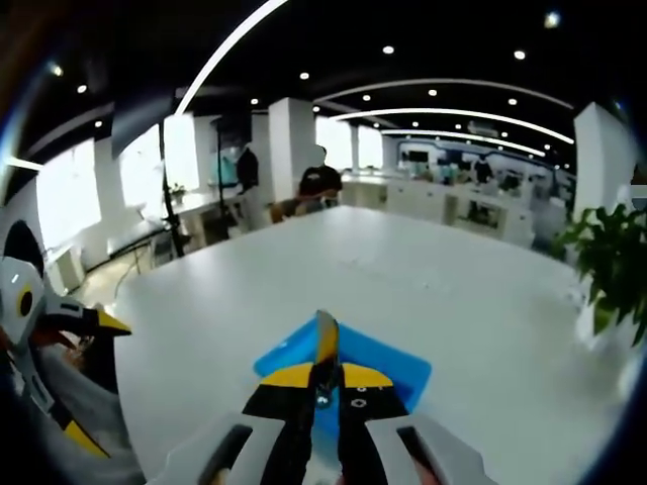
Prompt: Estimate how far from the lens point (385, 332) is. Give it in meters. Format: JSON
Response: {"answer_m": 0.32}

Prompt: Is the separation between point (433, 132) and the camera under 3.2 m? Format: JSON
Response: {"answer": false}

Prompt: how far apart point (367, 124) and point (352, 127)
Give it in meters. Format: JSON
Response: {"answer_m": 0.49}

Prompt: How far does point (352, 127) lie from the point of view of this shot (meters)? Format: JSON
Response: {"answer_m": 4.99}

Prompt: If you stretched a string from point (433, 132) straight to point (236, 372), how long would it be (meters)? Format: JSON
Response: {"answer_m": 6.27}

